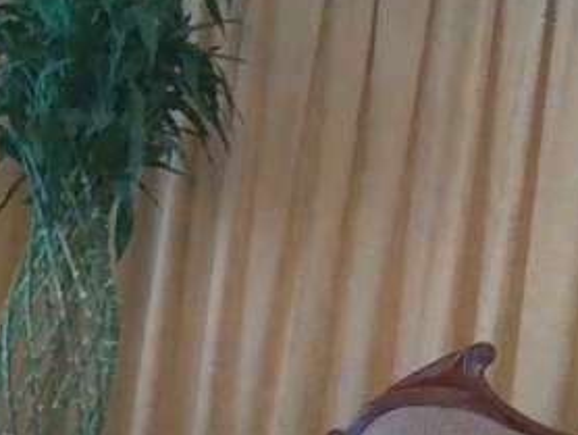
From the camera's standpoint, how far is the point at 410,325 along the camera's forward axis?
2.483 m

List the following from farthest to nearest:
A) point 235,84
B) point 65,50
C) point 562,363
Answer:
point 235,84
point 562,363
point 65,50

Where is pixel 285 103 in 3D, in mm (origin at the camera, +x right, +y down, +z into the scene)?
(-8, -358, 2634)

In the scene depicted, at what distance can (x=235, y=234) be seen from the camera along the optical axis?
2631mm

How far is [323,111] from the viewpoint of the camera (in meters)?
2.605

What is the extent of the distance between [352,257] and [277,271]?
0.245 m

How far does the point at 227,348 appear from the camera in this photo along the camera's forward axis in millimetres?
2595

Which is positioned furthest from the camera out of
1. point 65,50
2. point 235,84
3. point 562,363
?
point 235,84

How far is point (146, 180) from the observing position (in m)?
2.672

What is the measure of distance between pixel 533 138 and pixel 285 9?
87.6cm

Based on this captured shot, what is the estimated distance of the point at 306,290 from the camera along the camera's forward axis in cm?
257.7

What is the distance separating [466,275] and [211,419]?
3.018 feet

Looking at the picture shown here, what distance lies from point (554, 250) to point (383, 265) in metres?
0.508

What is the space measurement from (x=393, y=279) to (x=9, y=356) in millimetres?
1140

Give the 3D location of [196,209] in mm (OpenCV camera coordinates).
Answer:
(-298, -24, 2676)

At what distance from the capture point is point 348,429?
6.316ft

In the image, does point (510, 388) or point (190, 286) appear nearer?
point (510, 388)

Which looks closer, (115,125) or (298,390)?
(115,125)

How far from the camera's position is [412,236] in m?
2.505

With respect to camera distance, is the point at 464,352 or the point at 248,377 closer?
the point at 464,352

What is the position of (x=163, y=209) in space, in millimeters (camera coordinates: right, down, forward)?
(-407, -24, 2691)

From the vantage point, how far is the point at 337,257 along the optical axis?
2559mm

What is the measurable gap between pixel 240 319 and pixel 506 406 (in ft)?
3.251
